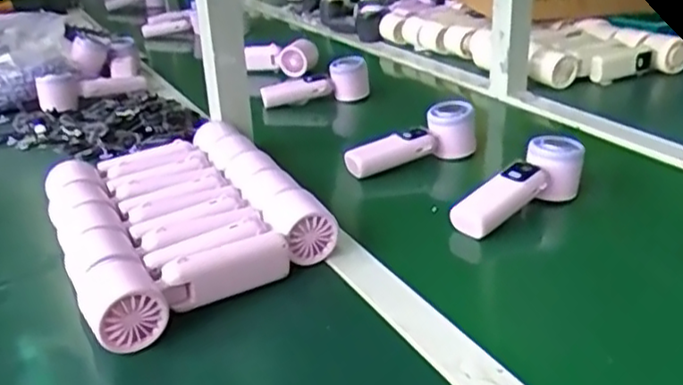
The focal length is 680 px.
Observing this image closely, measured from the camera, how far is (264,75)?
1.126 metres

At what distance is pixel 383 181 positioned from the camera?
2.625 ft

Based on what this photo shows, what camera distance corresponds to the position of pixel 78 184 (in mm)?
692

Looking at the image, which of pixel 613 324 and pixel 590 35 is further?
pixel 590 35

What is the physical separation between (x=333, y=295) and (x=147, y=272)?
15.7cm

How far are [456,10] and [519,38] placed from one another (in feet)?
1.334

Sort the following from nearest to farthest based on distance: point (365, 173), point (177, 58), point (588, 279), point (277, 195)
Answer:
point (277, 195) < point (365, 173) < point (588, 279) < point (177, 58)

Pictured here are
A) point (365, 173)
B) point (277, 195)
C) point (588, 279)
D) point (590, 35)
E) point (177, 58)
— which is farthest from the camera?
point (177, 58)

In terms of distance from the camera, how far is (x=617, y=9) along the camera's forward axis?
3.940 ft

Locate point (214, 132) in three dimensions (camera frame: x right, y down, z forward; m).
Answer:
(-0.146, -0.069, 0.777)

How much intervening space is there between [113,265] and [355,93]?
57.3 cm

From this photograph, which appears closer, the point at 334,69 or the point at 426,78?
the point at 334,69

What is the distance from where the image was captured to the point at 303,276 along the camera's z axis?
0.595m

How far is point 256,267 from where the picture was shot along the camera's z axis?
562mm

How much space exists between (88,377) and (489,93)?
0.714 meters

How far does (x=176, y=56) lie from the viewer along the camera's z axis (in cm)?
172.1

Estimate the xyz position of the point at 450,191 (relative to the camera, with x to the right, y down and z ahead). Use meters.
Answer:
(0.139, -0.002, 0.867)

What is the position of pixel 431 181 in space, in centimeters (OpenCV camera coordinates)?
(11.1, -1.4, 83.6)

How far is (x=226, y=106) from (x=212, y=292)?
29.7cm

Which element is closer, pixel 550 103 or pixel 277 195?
pixel 277 195

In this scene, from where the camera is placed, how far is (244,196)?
66.0cm

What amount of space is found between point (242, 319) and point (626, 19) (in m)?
0.944

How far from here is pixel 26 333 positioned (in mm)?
536
